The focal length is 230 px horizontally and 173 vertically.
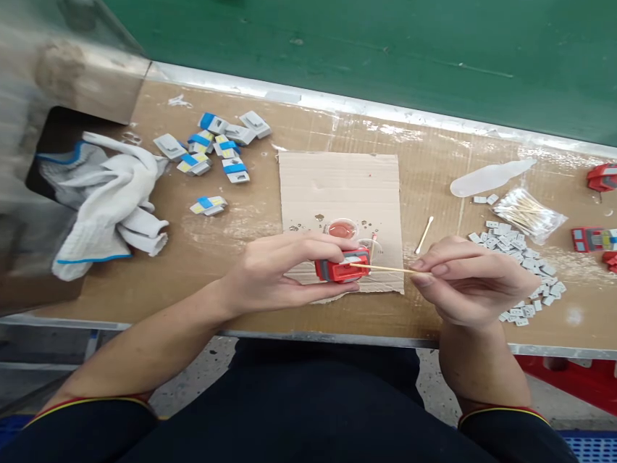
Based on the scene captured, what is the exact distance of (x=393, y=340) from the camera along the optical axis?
284 mm

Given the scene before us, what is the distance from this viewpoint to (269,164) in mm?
301

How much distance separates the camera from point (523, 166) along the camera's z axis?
20.2cm

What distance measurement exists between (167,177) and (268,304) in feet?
0.796

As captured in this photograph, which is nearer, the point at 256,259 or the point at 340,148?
the point at 256,259

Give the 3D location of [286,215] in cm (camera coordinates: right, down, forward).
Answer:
(-2.6, -2.6, 29.4)

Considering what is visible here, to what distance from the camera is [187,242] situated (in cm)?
29.8

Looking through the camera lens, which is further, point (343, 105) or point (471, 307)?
point (343, 105)

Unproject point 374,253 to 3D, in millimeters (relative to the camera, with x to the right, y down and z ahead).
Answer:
(86, 38, 283)

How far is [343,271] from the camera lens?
7.31 inches

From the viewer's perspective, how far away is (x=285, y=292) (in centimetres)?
18.4

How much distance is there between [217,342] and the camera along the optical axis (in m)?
1.018

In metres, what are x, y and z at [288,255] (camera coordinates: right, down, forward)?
(-0.013, 0.022, 0.157)

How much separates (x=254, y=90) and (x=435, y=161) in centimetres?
26.8

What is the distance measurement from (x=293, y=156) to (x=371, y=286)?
24.1 cm

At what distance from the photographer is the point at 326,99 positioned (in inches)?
12.25

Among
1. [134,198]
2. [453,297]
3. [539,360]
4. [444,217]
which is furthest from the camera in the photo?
[539,360]

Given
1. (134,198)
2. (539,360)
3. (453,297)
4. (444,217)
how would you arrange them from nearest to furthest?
(453,297)
(134,198)
(444,217)
(539,360)

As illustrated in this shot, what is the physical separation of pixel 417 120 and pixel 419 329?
1.251 feet

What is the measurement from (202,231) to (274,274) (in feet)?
0.581

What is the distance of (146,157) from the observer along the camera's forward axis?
0.900 feet

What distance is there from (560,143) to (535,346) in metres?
0.406

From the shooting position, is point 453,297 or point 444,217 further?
point 444,217
